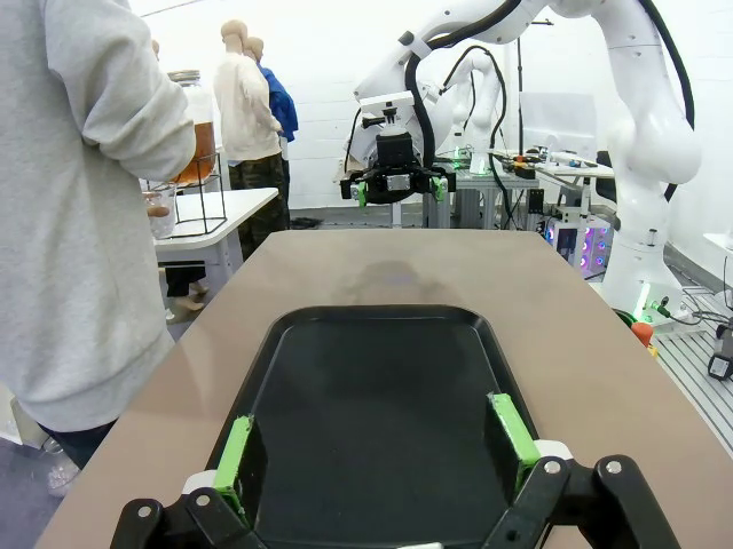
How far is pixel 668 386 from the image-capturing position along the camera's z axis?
0.37 metres

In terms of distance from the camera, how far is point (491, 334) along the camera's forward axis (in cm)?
46.3

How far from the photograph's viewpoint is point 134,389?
467 millimetres

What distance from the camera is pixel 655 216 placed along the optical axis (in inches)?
25.37

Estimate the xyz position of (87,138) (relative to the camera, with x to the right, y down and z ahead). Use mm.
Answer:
(-290, -146, 338)

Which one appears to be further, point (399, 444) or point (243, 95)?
point (243, 95)

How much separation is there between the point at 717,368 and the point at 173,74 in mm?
1205

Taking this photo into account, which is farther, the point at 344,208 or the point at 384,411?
the point at 344,208

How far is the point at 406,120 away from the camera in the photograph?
611 mm

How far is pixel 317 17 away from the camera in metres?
3.27

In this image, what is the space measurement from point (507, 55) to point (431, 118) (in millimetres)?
3111

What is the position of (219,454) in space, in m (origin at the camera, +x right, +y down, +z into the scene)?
(-0.123, 0.141, 0.302)

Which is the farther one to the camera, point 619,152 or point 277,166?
point 277,166

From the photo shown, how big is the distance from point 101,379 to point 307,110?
3.72 metres

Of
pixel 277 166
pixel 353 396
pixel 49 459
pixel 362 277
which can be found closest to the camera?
pixel 353 396

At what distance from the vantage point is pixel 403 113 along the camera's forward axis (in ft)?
1.93

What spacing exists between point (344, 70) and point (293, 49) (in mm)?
522

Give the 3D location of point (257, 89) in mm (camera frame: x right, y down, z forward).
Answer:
(-568, -961, 1879)

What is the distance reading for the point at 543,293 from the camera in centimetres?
59.1

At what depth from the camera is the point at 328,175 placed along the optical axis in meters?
4.00

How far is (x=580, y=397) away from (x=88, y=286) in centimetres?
53.6

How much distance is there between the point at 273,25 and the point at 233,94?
200.7cm

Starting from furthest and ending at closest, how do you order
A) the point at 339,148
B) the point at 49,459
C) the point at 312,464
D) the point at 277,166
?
the point at 339,148, the point at 277,166, the point at 49,459, the point at 312,464
